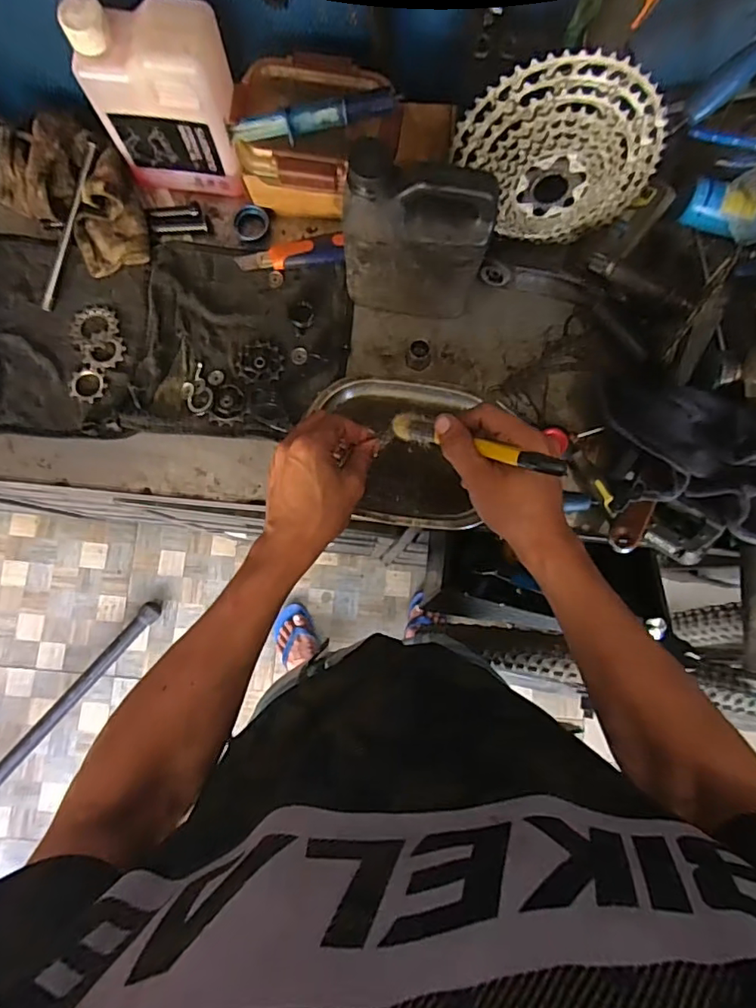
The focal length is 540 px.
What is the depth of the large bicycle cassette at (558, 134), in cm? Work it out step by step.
Edges: (451, 146), (665, 146)
Actual span across the view ≈ 19.9 cm
Span in the image = 665 - 451 = 214 px
Depth = focal length · actual span / span in the image = 540 · 19.9 / 214 = 50.2 cm
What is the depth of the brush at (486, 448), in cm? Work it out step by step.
Edges: (391, 424), (568, 464)
Actual span across the view ≈ 14.6 cm
Span in the image = √((568 - 391)² + (464 - 424)²) = 181 px
Depth = focal length · actual span / span in the image = 540 · 14.6 / 181 = 43.6 cm
